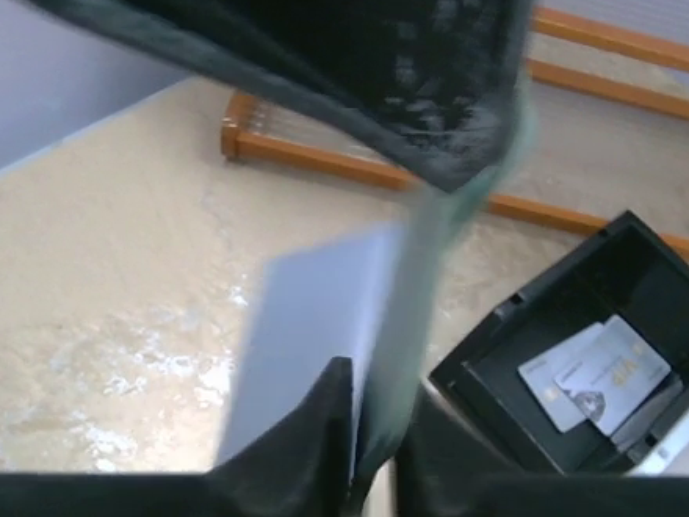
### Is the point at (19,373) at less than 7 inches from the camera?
No.

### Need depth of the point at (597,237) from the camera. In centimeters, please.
40.8

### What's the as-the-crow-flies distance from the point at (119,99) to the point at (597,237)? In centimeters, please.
40.4

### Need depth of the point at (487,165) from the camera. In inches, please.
3.9

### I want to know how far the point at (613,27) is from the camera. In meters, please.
0.397

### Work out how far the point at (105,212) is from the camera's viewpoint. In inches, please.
18.4

